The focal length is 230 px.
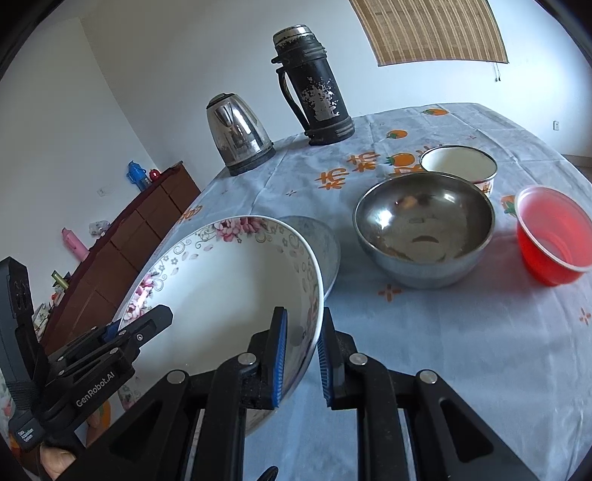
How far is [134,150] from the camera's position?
211.1 cm

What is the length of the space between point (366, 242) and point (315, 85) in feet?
1.55

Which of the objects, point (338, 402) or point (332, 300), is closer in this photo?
point (338, 402)

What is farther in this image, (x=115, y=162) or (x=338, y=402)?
(x=115, y=162)

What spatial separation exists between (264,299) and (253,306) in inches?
0.41

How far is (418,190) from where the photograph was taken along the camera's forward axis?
207mm

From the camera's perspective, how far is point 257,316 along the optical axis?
0.533 ft

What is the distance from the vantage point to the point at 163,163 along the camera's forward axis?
93.17 inches

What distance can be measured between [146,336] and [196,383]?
10.7 centimetres

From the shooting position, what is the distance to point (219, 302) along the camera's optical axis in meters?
0.18

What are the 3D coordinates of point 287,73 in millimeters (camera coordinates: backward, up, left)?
(-473, 423, 22)

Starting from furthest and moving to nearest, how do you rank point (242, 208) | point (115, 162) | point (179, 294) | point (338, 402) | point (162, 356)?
point (115, 162) > point (242, 208) > point (179, 294) > point (162, 356) > point (338, 402)

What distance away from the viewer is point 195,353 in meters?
0.15

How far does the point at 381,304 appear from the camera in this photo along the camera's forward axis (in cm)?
19.2

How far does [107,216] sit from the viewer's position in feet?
5.91

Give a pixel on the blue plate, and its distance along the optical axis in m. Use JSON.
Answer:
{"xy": [326, 239], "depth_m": 0.246}

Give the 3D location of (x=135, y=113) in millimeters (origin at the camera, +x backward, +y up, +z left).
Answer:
(-1893, 1501, 1838)

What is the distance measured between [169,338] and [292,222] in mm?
195
